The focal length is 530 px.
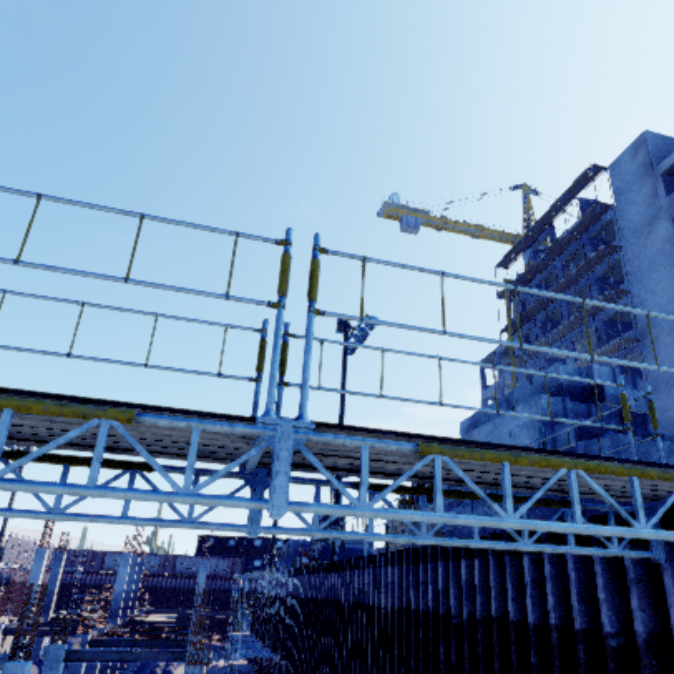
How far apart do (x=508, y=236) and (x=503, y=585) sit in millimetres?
74496

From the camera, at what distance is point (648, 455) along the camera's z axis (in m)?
6.94

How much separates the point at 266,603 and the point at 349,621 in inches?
809

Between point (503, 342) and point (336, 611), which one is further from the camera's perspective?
point (336, 611)

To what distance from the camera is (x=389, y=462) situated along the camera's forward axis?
4.16 meters

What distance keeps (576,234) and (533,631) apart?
4515cm

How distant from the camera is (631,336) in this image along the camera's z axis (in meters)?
38.4

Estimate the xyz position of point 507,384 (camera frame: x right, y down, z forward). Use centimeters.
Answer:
(1856, 526, 5668)

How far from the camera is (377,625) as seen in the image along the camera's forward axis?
506 inches

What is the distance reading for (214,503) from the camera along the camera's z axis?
295 cm

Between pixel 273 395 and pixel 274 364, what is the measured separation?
0.21 m

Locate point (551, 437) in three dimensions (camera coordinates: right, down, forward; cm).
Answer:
(329, 155, 791)

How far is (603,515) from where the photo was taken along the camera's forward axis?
19.9ft

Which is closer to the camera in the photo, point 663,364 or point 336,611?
point 336,611

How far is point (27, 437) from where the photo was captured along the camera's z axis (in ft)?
12.9

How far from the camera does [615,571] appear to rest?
18.9 ft

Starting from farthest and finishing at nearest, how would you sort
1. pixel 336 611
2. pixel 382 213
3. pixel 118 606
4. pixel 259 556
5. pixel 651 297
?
pixel 382 213
pixel 259 556
pixel 651 297
pixel 118 606
pixel 336 611

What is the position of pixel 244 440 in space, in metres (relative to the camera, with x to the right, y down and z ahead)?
(-0.63, 0.73, 3.69)

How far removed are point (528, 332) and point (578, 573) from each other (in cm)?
4949

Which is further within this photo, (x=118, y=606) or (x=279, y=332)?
(x=118, y=606)

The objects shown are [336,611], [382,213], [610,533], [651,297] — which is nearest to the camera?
[610,533]

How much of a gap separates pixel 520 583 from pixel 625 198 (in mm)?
42241

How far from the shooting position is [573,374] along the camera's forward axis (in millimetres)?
9535
